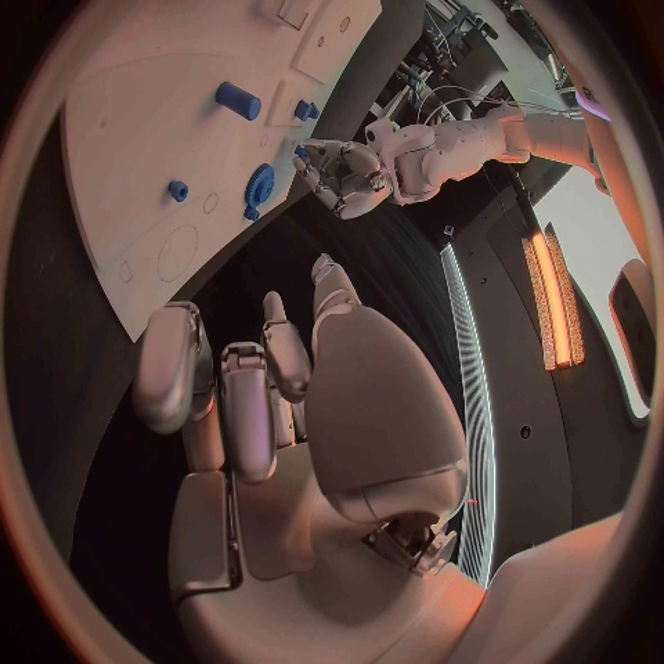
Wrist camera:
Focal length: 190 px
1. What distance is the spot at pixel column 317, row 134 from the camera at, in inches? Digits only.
12.7
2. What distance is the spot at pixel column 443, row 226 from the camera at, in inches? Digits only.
99.4
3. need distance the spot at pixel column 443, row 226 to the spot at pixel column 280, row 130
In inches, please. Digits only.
128.5
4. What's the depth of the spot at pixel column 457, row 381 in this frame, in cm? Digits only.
159.1
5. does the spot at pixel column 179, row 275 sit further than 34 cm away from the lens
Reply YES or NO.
NO
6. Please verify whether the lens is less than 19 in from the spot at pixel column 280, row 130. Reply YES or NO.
YES
